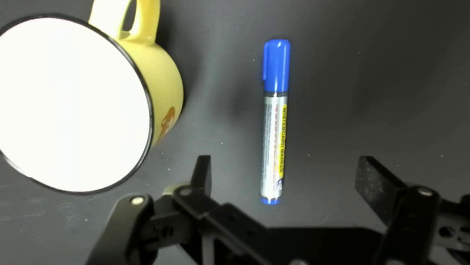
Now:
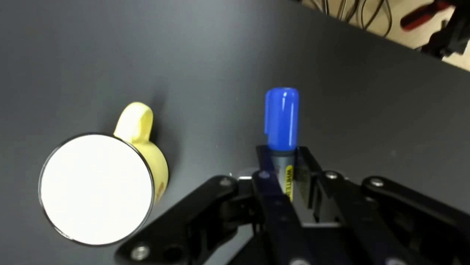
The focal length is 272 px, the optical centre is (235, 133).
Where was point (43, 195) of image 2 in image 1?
out of view
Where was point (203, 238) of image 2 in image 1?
on the gripper
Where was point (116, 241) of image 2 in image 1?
[100, 188]
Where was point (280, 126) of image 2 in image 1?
moved
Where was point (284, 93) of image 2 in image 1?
moved
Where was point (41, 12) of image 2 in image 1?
out of view
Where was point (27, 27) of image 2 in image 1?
out of view
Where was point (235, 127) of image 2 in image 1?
[288, 30]
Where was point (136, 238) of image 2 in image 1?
on the gripper
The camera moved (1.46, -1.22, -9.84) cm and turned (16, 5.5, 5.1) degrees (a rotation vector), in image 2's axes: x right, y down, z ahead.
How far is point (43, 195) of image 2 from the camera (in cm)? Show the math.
Same point in image 1: out of view, so can't triangulate
Depth by eye ≈ 22.8 cm
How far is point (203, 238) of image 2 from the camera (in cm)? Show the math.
Same point in image 1: it moves with the camera, so can't triangulate
Depth by eye ≈ 10.3 cm
